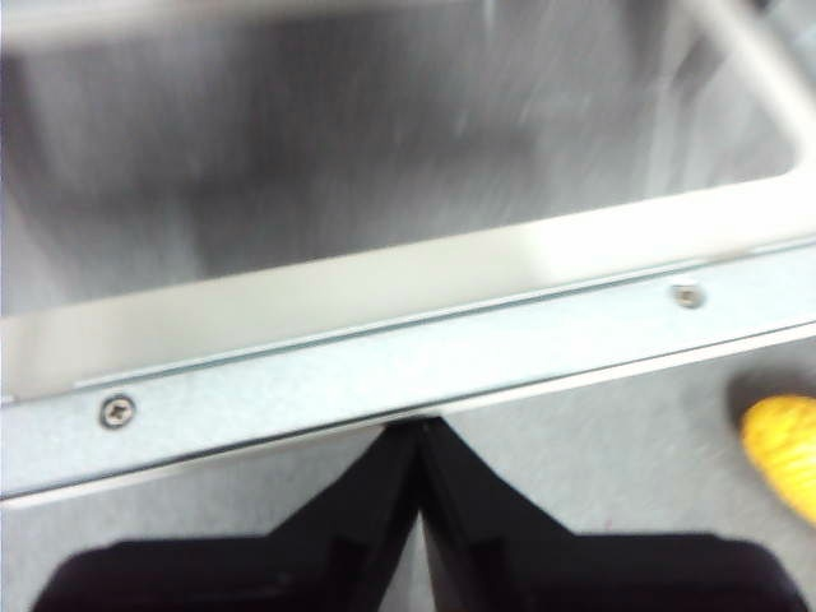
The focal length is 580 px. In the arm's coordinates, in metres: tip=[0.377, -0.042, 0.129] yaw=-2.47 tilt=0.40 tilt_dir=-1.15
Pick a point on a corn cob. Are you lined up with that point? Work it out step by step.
Corn cob: at (784, 448)
Spot straight below the gripper: (390, 383)
Gap right in the image ≈ 0.161 m
Gap up in the image ≈ -0.027 m
Image right, in the arm's axes = (cos(yaw), sin(yaw)) = (cos(-2.47), sin(-2.47)) = (-0.783, -0.622)
Image up, in the arm's axes = (-sin(yaw), cos(yaw)) = (0.622, -0.783)
Move = gap right * image right + gap up * image up = 0.161 * (-0.783, -0.622) + (-0.027) * (0.622, -0.783) = (-0.143, -0.079) m
Target = tip + move = (0.377, -0.042) + (-0.143, -0.079) = (0.234, -0.121) m
Distance to move = sqrt((-0.143)^2 + (-0.079)^2) = 0.163 m
Lined up (within 0.02 m)? 0.163 >= 0.02, so no
